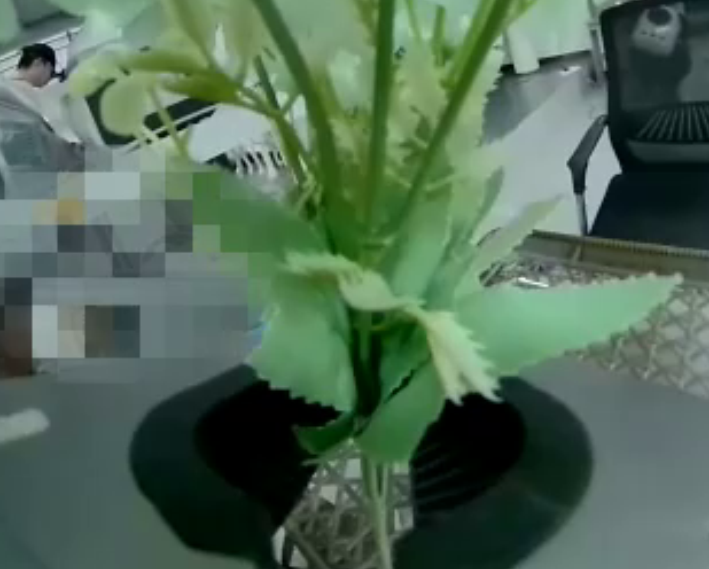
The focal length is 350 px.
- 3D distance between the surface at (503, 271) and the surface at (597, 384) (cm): 24.6
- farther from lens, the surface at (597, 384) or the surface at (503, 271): surface at (503, 271)
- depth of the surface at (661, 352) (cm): 34.2
